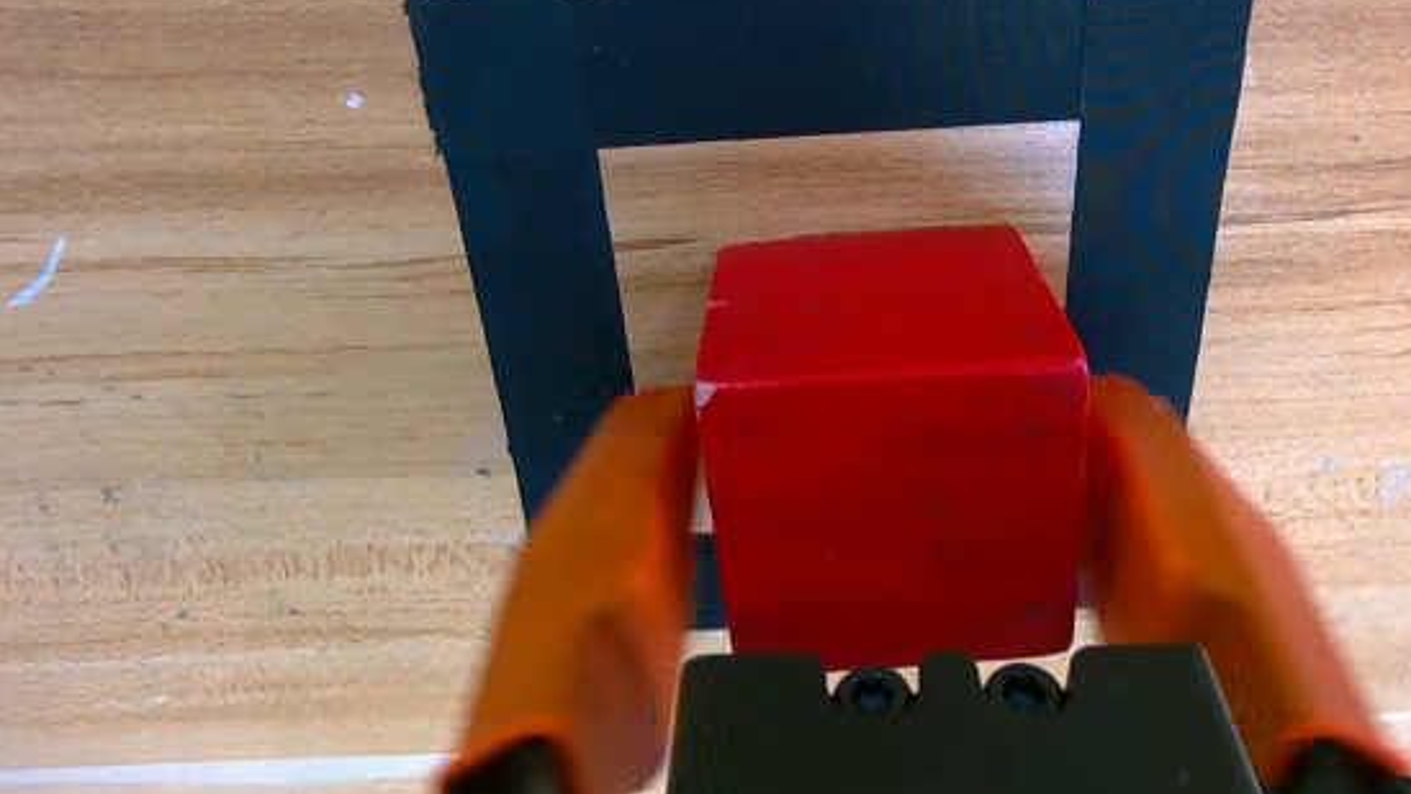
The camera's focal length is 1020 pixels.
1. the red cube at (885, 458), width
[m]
Roughly 0.041 m.
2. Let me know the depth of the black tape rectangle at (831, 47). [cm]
Roughly 12.5 cm.
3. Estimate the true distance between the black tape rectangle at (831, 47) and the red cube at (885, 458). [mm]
Roughly 52 mm.
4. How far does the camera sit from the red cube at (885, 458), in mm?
Roughly 108 mm.
